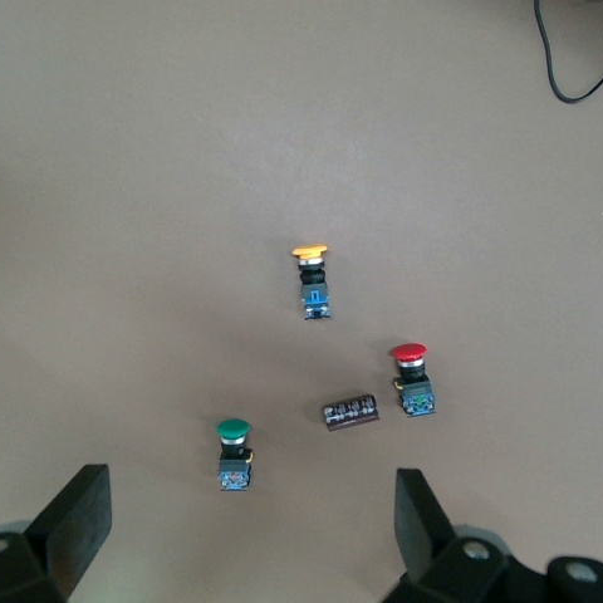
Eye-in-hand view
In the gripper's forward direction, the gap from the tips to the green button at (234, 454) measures 39 cm.
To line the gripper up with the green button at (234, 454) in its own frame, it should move 5 cm to the left and 16 cm down.
